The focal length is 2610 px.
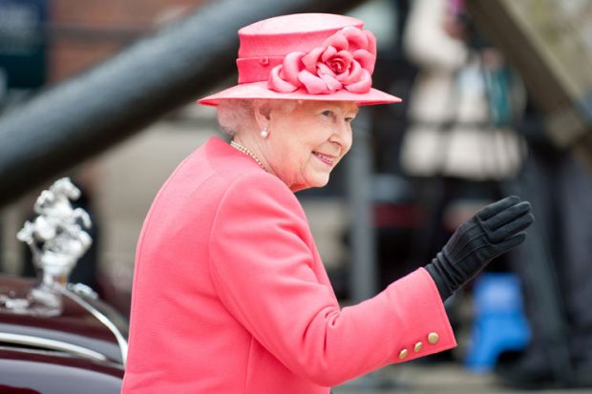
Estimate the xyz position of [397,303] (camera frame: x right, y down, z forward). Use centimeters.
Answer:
(17, 17, 425)

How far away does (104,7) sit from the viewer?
544 inches

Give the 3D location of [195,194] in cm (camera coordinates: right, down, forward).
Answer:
(-17, 0, 443)

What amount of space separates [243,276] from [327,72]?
45 centimetres

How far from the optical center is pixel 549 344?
1107cm

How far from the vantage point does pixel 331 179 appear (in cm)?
1452

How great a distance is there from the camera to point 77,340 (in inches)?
200

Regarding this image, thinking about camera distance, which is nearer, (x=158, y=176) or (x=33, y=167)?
(x=33, y=167)

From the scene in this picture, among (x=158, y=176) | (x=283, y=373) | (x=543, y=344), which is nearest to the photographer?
(x=283, y=373)

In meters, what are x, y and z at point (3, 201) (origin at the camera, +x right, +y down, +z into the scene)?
(-0.80, 0.01, 7.16)

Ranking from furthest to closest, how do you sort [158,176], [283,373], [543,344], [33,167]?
[158,176], [543,344], [33,167], [283,373]

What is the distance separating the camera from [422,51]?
12.4m

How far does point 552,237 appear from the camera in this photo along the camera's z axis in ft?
39.8

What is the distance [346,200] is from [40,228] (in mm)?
7310

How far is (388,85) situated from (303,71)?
8984mm

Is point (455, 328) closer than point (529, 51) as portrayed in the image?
No

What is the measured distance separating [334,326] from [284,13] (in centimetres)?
304

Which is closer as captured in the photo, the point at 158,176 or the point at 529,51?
the point at 529,51

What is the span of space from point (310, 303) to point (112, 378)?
0.79m

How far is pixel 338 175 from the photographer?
47.1ft

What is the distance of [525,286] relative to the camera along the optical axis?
11531 mm

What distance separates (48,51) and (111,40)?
37 centimetres

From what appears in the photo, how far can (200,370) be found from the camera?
14.2 feet
